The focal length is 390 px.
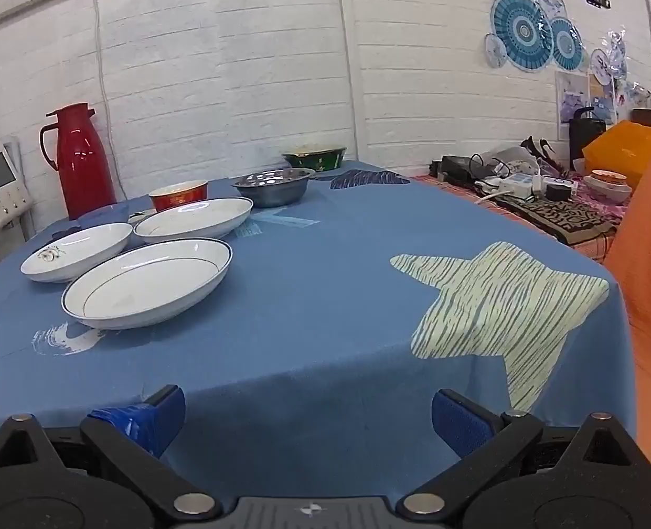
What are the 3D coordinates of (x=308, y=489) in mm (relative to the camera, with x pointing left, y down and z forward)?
(12, 167, 257)

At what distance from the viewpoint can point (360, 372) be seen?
254 mm

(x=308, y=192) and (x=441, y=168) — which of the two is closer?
(x=308, y=192)

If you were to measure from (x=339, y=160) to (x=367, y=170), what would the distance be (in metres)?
0.108

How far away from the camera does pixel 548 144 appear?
1247 mm

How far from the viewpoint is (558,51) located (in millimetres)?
1167

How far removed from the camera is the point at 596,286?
307 millimetres

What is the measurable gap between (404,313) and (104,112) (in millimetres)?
990

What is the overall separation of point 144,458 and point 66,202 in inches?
39.97

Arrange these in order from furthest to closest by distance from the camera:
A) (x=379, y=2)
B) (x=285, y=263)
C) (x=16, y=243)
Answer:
(x=379, y=2), (x=16, y=243), (x=285, y=263)

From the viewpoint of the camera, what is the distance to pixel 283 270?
0.397m

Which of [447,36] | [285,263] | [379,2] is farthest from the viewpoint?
[447,36]

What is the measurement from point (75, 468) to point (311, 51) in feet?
3.676

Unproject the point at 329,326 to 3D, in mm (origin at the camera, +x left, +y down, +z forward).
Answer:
(-3, 47, 291)

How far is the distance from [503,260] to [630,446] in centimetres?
34.2

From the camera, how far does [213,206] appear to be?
1.992 feet

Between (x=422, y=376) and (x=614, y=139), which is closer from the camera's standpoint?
(x=422, y=376)

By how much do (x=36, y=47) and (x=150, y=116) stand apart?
0.439 meters

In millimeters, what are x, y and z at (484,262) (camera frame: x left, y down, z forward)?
(-162, -4, 376)

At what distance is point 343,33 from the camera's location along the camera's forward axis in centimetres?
98.3

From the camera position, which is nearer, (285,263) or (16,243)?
(285,263)

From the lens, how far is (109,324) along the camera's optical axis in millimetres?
285

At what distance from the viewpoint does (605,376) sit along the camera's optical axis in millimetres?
317
